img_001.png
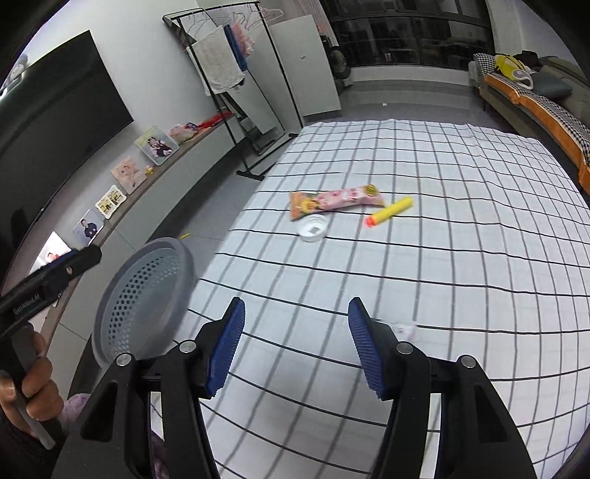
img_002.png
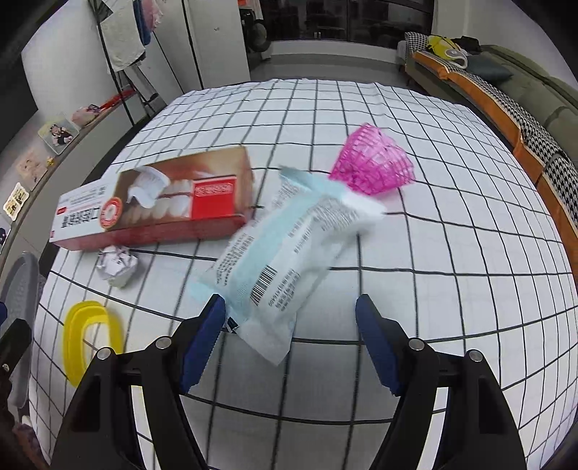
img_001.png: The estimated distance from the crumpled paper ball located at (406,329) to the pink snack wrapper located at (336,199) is 18.3 cm.
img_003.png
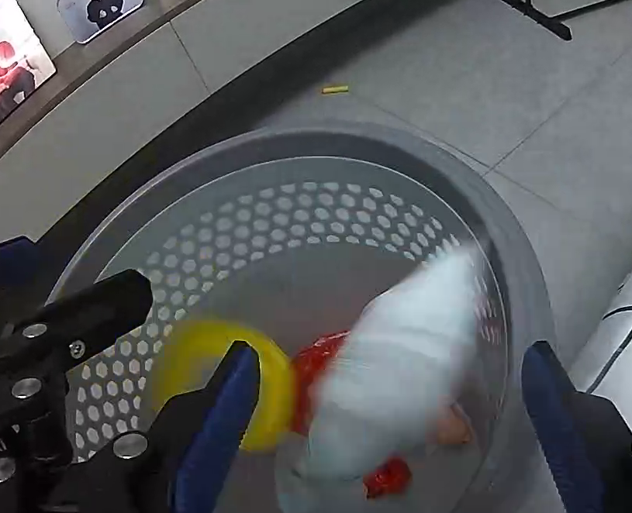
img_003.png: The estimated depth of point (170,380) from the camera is 30.7 cm.
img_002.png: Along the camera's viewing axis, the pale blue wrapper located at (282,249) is 11.2 cm out.
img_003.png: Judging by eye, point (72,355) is 11.6 cm from the camera.
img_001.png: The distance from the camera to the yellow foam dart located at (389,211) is 26.6 cm.
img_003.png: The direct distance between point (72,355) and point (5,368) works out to 2.4 cm.
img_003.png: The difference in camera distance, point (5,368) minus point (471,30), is -98.2 cm.
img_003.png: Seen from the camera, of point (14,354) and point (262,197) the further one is point (262,197).
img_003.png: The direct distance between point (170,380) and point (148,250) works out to 8.8 cm.
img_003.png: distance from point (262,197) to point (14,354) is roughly 21.5 cm
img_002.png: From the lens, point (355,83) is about 33.6 cm away.
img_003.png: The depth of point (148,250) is 29.5 cm.
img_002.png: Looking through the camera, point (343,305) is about 12.5 cm away.
